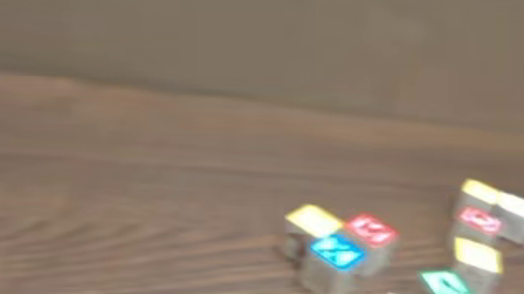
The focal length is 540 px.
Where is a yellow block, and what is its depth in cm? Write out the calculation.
Location: (311, 218)
Edges: (297, 209), (332, 232)
Span in pixels = sqrt((332 - 297)^2 + (232 - 209)^2) = 42 px
Actual span ≈ 3.0 cm
Depth = focal length * actual span / span in pixels = 540 * 3.0 / 42 = 38.6 cm
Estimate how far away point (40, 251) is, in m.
0.347
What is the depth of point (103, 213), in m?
0.395
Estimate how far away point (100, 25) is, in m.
0.566
